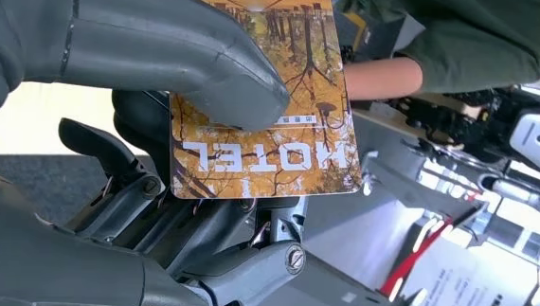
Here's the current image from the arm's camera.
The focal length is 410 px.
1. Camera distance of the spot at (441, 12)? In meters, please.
Somewhere near 0.87 meters.
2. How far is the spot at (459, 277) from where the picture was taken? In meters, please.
About 5.47 meters.
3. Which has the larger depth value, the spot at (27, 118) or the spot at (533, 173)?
I'd go with the spot at (533, 173).
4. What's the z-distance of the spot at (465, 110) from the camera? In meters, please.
2.01 meters from the camera.
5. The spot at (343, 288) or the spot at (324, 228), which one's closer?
Looks like the spot at (343, 288).
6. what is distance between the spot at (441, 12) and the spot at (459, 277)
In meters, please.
roughly 5.48 meters
